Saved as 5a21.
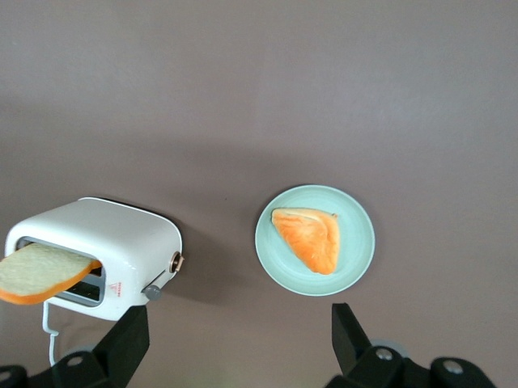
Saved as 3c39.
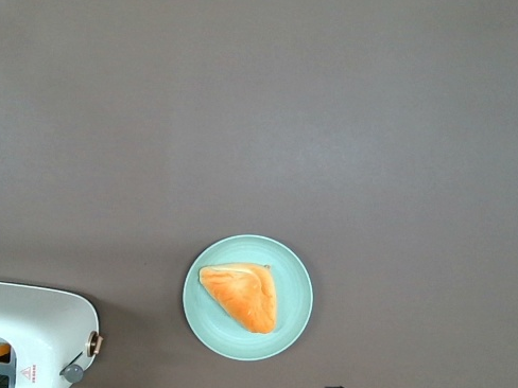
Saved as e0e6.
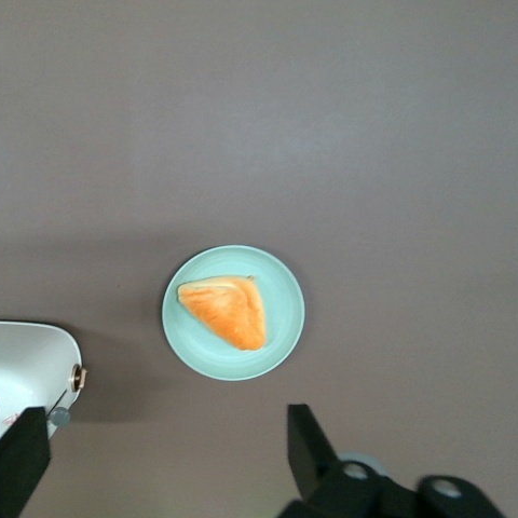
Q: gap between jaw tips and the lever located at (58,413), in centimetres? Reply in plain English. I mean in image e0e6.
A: Measured at the fingertips, my distance to the lever located at (58,413) is 40.9 cm.
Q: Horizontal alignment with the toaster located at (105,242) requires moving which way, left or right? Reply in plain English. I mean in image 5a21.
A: In the photo, the toaster located at (105,242) is found to the left of the gripper.
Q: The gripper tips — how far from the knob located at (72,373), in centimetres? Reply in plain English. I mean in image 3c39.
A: Distance from the claw tips to the knob located at (72,373) is estimated at 43.8 cm.
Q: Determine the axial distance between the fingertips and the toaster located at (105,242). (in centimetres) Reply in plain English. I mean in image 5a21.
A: The forward offset of the toaster located at (105,242) from the gripper's fingertips along the tool axis is 28.6 cm.
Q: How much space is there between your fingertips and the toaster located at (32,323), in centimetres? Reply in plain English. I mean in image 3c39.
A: The Euclidean distance from the gripper fingertips to the toaster located at (32,323) is 43.5 cm.
